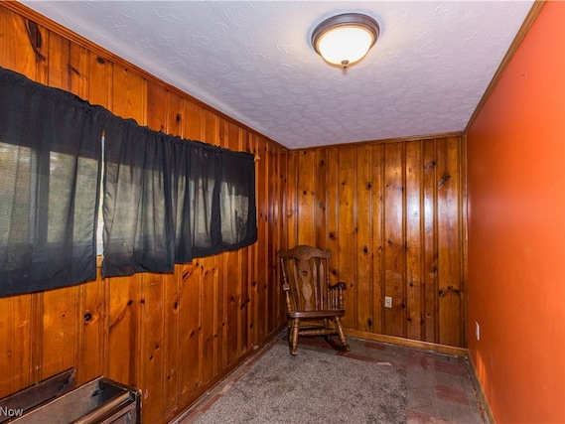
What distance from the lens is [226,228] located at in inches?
99.5

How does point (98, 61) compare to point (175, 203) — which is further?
point (175, 203)

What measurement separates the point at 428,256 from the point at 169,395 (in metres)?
2.75

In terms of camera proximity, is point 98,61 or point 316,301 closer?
point 98,61

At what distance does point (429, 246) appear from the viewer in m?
3.13

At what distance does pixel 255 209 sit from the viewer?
9.73ft

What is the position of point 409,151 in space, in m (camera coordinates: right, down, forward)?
(1.43, -0.68, 3.22)

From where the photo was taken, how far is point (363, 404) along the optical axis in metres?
2.14

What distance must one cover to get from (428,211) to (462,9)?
7.41 feet

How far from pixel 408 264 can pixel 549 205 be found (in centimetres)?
219

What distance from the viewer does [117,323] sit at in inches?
65.2

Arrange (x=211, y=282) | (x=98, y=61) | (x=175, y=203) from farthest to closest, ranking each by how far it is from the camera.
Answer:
(x=211, y=282)
(x=175, y=203)
(x=98, y=61)

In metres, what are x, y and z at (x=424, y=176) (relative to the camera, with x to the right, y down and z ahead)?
(1.57, -0.39, 3.15)

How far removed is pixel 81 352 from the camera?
1.48 m

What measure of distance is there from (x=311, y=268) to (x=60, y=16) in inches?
112

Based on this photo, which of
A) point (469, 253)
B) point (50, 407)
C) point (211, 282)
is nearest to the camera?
point (50, 407)

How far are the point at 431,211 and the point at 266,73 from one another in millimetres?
2342

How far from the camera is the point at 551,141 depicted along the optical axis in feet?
3.64

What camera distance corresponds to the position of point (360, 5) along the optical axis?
121 centimetres

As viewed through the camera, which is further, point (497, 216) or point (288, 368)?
point (288, 368)

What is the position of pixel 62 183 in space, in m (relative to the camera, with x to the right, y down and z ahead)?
(-1.02, -0.13, 1.34)

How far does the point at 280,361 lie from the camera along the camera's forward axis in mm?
2813

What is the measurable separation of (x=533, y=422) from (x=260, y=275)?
7.65 ft
